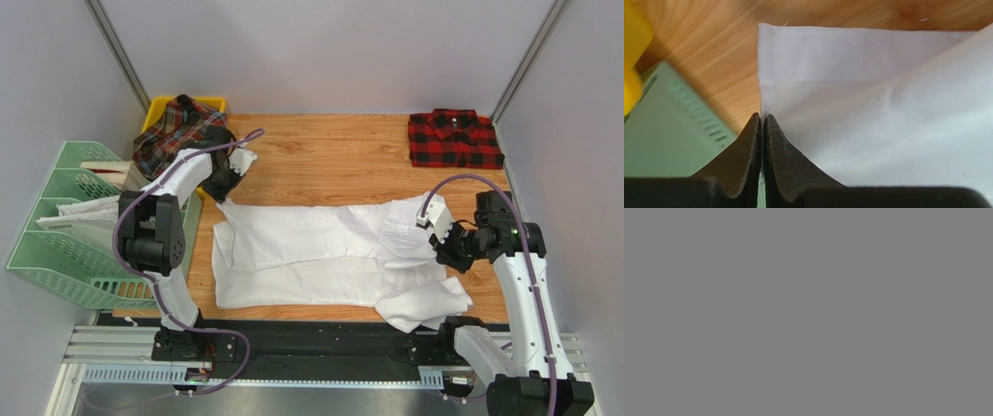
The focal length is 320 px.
Operator: How far does the white shirt at (x=960, y=120) lie from the point of view of this shot? I need it in centimetres. Number only.
Robot: 20.0
Operator: What's the z-distance of the spot at (x=867, y=36) from the camera? I need it in centimetres. Number only.
Robot: 18.2
Operator: How far into the scene is the spot at (x=823, y=107), counting from the camera? I need it in centimetres. Number only.
Robot: 19.6
Operator: The spot at (x=889, y=115) is how far from the camera? I need it in centimetres. Number only.
Robot: 19.6
Operator: Estimate how far from the lens the spot at (x=858, y=104) is. I need it in centimetres. Number only.
Robot: 19.5
